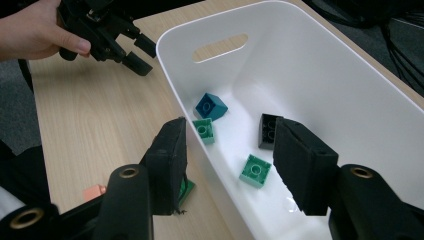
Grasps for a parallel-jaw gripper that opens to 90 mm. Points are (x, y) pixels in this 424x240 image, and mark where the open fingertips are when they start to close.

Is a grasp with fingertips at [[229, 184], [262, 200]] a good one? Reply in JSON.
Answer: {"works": false, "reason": "slips"}

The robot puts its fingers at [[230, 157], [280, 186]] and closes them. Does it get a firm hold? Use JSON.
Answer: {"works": true}

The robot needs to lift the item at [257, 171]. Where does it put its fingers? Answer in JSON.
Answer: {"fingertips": [[235, 165], [272, 183]]}

